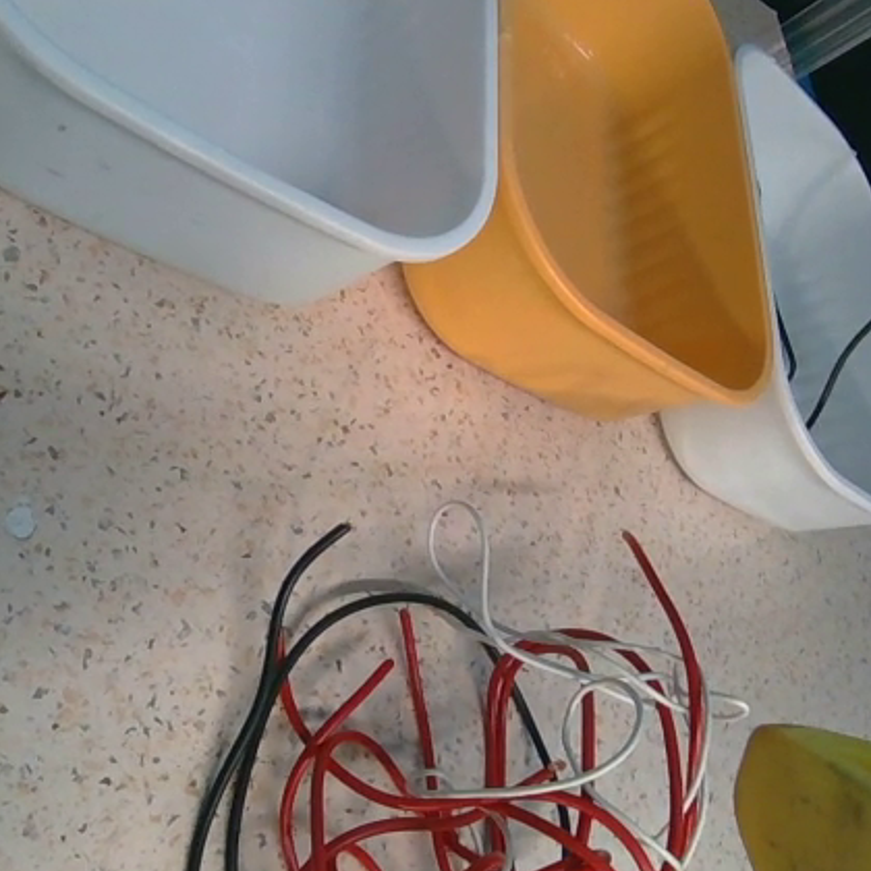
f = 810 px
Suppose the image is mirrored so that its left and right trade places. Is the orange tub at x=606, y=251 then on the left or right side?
Left
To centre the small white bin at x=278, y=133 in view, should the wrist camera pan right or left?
Left
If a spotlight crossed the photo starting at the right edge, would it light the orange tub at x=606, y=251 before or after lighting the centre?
Before
